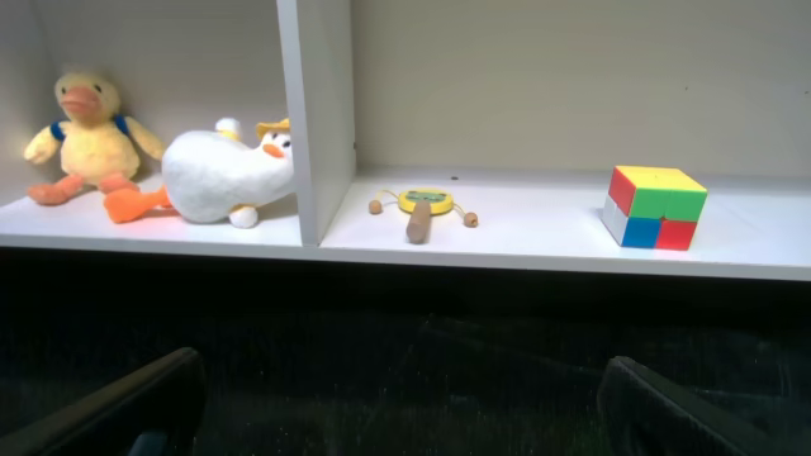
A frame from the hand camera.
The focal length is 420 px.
The gripper needs to line up with the colour cube seen at (654, 202); what side-to-side move does that take? Measure in m. Return JSON. Positive means right.
=> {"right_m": 0.177}
How far would my fingertips travel in a straight line to get to the yellow plush duck seen at (94, 137)? Measure in m. Return JSON.
=> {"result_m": 0.434}
How far does the TCP still need to travel forward to reach the level of the colour cube seen at (654, 202)? Measure in m. Return JSON.
=> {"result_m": 0.202}
